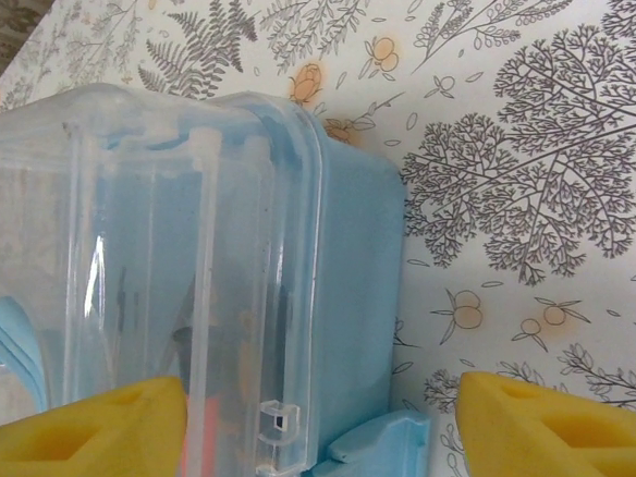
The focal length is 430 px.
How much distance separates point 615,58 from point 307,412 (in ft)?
0.496

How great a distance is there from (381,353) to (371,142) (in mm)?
92

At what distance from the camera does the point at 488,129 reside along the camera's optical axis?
16.1cm

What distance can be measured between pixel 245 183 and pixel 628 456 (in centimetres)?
10.4

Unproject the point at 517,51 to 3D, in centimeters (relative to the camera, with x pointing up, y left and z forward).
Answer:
(6.9, -7.4, 15.5)

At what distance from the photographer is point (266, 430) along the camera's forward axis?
0.128 m

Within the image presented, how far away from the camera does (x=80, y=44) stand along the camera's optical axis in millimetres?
378

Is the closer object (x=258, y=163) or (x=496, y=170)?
(x=258, y=163)

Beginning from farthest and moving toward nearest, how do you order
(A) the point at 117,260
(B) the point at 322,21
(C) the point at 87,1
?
1. (C) the point at 87,1
2. (B) the point at 322,21
3. (A) the point at 117,260

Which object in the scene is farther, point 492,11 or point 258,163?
point 492,11

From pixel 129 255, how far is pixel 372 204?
3.45 inches

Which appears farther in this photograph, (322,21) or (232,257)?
(322,21)

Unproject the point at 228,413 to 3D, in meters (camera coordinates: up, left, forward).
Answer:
(-0.051, 0.026, 0.123)

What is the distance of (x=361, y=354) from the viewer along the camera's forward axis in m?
0.161

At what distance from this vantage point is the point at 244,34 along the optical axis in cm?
24.5

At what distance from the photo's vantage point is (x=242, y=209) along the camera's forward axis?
0.411 ft

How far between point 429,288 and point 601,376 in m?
0.065

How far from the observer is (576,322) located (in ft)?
0.471

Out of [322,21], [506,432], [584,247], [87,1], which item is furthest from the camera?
[87,1]

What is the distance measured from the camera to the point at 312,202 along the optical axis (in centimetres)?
13.3

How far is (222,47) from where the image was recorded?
25.6 centimetres

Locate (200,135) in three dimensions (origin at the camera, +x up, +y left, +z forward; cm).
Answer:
(2.9, 3.3, 11.8)

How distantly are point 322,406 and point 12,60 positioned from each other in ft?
1.854
